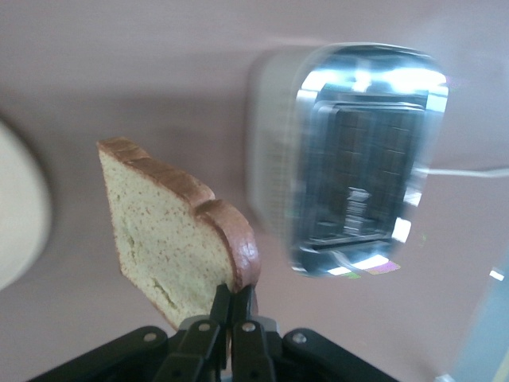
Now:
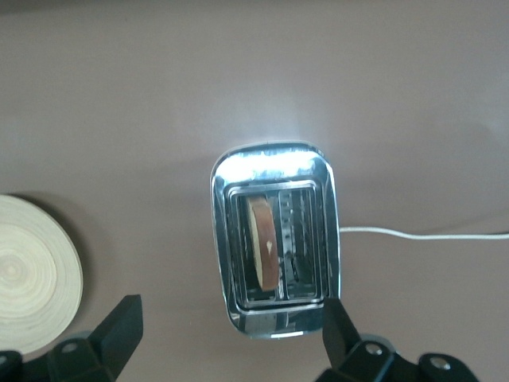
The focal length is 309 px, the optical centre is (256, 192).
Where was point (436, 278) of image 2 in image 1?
[426, 211]
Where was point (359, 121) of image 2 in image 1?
[408, 40]
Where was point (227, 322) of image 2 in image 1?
hidden
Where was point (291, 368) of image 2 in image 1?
[288, 294]
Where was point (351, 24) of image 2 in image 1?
out of view
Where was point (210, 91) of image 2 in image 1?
out of view
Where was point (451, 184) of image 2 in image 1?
[464, 123]
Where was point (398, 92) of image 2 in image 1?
[453, 12]
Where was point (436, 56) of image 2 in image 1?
out of view
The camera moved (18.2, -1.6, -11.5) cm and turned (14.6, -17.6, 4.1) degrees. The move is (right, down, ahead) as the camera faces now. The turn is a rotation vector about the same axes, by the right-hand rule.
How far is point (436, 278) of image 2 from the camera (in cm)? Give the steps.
In image 1: (426, 211)
Lens distortion: small
Corrected for the turn = (426, 211) rotated by (-14.6, 17.6, -4.1) degrees = (601, 290)
Parallax in x = 601 - 436 = 165 px
Pixels from centre = 601 - 256 = 345 px
Depth = (focal length * move right - pixels from centre * move ahead) / parallax = (309 * 18.2 - 345 * (-11.5)) / 165 = (5623.8 - (-3967.5)) / 165 = 9591.3 / 165 = 58.1 cm
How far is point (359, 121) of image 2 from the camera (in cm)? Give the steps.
In image 1: (408, 40)
Lens distortion: small
Corrected for the turn = (408, 40) rotated by (-14.6, 17.6, -4.1) degrees = (515, 93)
Parallax in x = 515 - 359 = 156 px
Pixels from centre = 515 - 256 = 259 px
Depth = (focal length * move right - pixels from centre * move ahead) / parallax = (309 * 18.2 - 259 * (-11.5)) / 156 = (5623.8 - (-2978.5)) / 156 = 8602.3 / 156 = 55.1 cm
